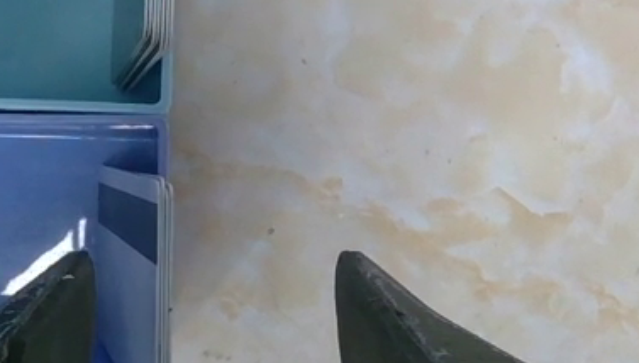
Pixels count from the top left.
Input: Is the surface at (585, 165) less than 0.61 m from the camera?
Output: yes
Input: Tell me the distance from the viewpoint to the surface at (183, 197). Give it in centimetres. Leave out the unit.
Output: 23.7
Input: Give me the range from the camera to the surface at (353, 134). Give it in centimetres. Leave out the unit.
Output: 24.8
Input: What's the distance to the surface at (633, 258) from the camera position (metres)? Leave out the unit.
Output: 0.268
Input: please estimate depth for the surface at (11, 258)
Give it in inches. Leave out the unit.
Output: 8.8
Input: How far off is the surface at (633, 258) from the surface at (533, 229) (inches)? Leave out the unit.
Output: 1.5
